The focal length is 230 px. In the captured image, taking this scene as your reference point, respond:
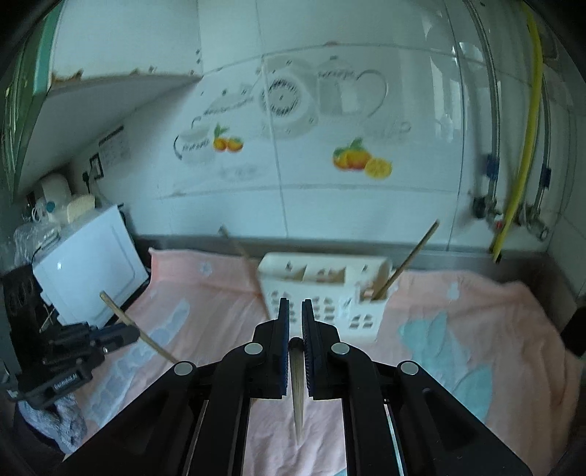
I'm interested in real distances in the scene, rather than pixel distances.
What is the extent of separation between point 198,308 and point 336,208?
36.8 cm

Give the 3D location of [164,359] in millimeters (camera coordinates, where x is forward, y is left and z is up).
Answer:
(353, 249, -216)

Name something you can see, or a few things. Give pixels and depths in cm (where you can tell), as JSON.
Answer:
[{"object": "wooden chopstick", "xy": [297, 388]}, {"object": "holder", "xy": [322, 289], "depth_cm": 30.0}, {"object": "towel", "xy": [458, 330], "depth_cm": 32.6}]

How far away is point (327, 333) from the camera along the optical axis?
0.307ft

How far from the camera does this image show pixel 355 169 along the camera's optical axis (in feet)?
1.158

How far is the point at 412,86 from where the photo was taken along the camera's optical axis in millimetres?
245

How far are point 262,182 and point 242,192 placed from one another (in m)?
0.051

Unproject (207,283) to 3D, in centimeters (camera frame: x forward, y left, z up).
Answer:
(53.6, 21.1, -8.6)

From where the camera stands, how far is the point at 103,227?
418 mm

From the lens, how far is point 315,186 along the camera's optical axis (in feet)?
1.280

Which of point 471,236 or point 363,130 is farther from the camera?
point 471,236

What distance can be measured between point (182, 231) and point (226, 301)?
223 mm

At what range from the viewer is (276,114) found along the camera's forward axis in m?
0.333

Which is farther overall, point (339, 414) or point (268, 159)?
point (268, 159)

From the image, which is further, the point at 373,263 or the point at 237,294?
the point at 237,294

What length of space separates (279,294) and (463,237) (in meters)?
0.369

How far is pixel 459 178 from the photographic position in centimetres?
29.9

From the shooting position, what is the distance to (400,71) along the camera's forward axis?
0.781ft
